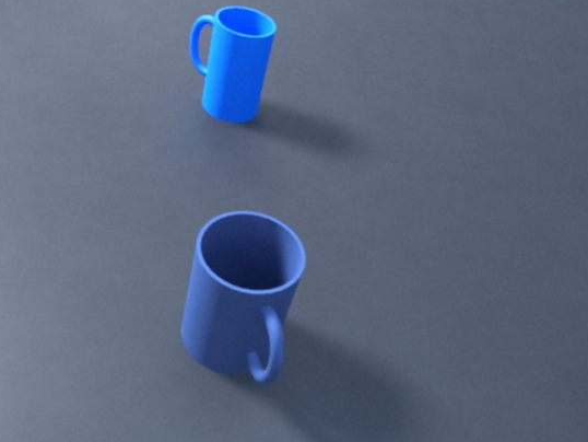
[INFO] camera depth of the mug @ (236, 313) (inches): 17.1
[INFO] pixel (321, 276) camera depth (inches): 23.2
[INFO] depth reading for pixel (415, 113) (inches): 33.5
